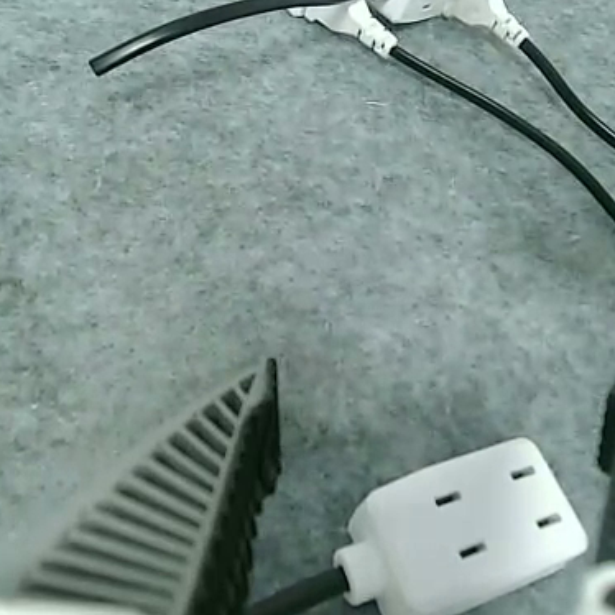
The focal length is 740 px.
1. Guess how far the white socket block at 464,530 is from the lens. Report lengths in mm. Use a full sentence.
Relative to the camera, the white socket block at 464,530 sits at a depth of 167 mm.
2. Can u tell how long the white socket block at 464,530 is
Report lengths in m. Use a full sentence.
The length of the white socket block at 464,530 is about 0.057 m.
